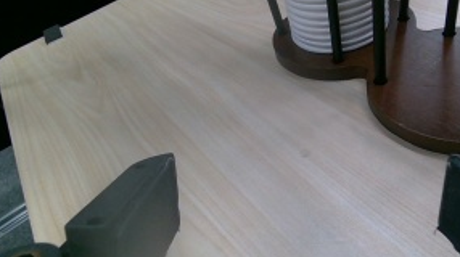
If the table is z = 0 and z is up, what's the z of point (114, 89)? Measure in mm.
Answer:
Approx. 0 mm
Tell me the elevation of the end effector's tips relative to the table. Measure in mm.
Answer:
Approx. 62 mm
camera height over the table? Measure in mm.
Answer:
Approx. 148 mm
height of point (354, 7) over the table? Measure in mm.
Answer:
Approx. 42 mm
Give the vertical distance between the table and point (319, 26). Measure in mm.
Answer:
Approx. 33 mm
